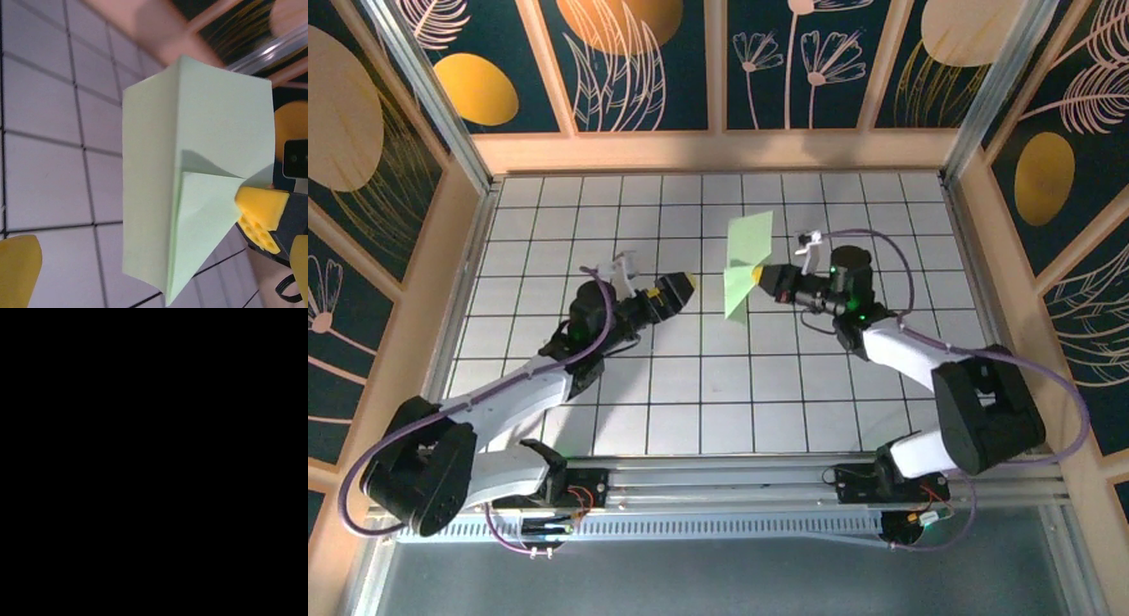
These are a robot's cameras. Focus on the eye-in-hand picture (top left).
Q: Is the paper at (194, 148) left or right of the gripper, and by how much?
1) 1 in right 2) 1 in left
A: 1
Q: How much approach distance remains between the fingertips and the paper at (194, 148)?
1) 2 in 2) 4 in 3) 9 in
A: 2
